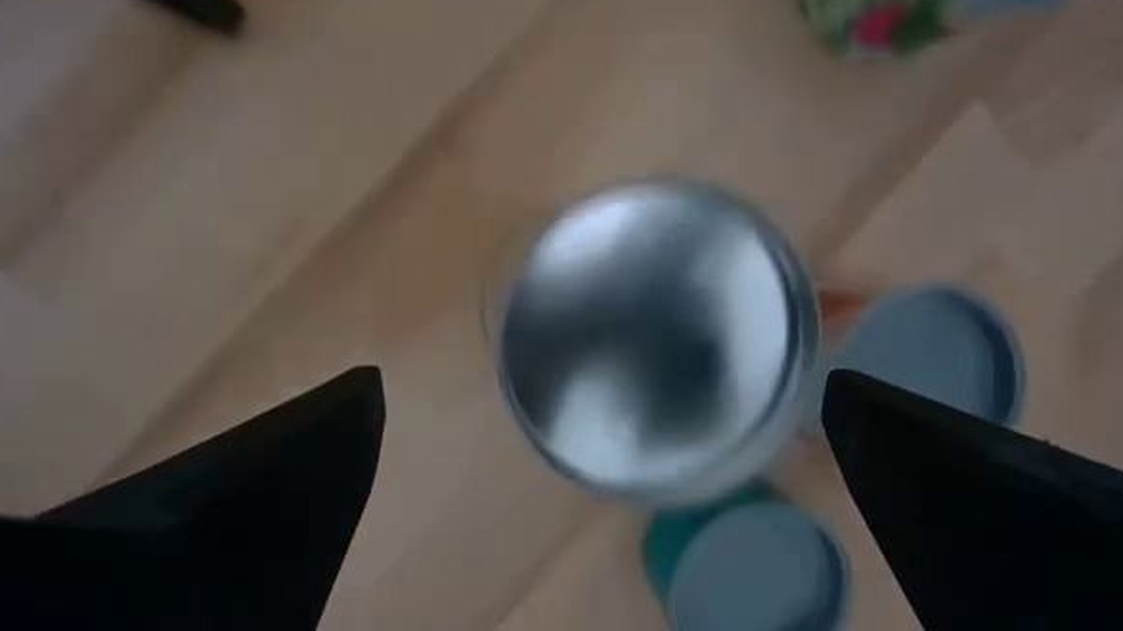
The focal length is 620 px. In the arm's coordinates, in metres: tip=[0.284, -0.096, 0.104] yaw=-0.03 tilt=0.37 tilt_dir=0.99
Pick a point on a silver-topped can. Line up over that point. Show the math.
Silver-topped can: pixel (651, 337)
Spot straight below the gripper: (591, 383)
Error right in the image: about 0.012 m
Error up in the image: about 0.009 m
Image right, in the arm's axes = (cos(yaw), sin(yaw)) = (cos(-0.03), sin(-0.03)) = (1.000, -0.030)
Image up, in the arm's axes = (-sin(yaw), cos(yaw)) = (0.030, 1.000)
Move = error right * image right + error up * image up = 0.012 * (1.000, -0.030) + 0.009 * (0.030, 1.000) = (0.012, 0.009) m
Target = tip + move = (0.284, -0.096) + (0.012, 0.009) = (0.296, -0.087) m
Length of the move = sqrt(0.012^2 + 0.009^2) = 0.015 m
Lined up before the move (within 0.02 m)? 0.015 < 0.02, so yes
